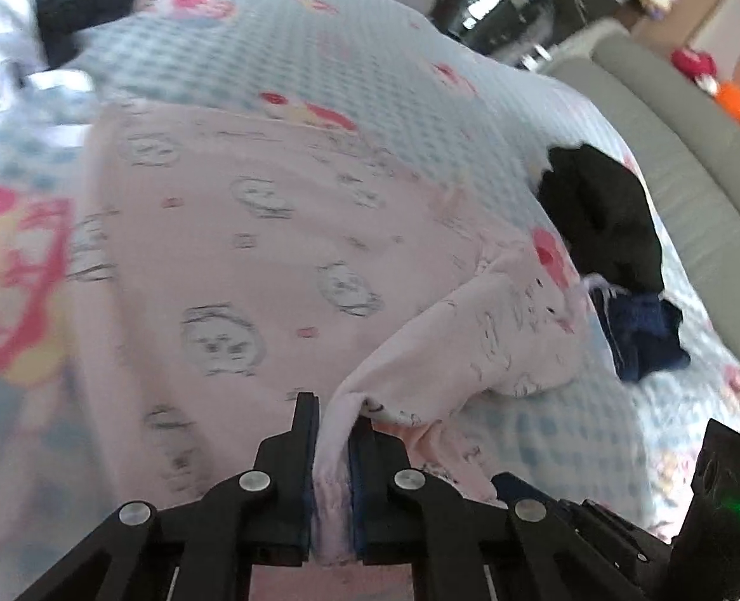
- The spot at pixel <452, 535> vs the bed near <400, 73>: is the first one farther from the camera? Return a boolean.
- False
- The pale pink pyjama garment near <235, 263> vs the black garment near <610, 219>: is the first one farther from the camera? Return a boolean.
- False
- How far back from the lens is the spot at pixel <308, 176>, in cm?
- About 29.6 centimeters
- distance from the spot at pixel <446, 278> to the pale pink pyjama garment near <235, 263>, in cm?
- About 16.6 centimeters
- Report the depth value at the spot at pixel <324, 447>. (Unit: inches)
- About 3.8 inches
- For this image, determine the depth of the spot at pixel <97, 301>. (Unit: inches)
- About 6.1 inches
